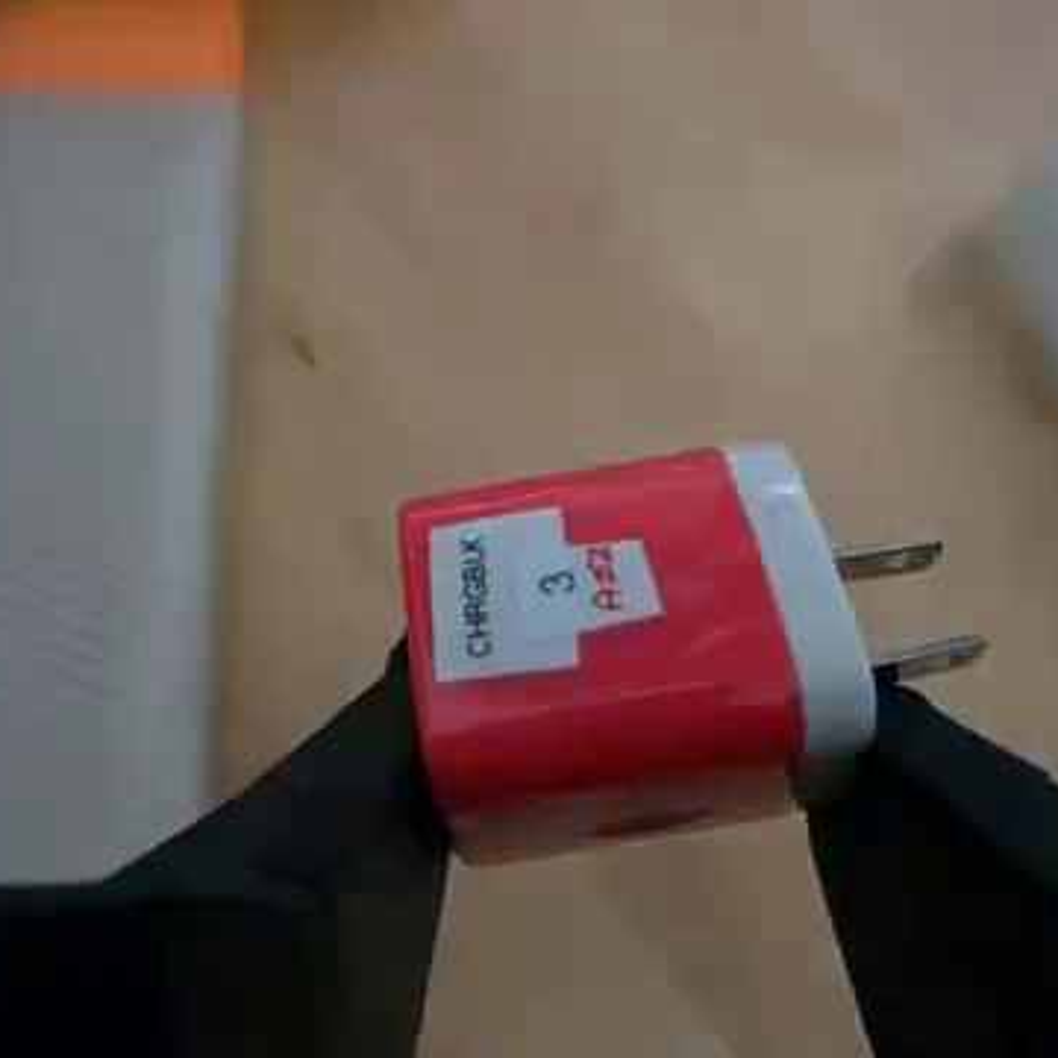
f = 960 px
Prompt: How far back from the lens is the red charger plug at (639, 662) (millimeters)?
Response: It's 80 millimeters away.

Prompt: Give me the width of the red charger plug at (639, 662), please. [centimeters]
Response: Roughly 3.7 centimeters.

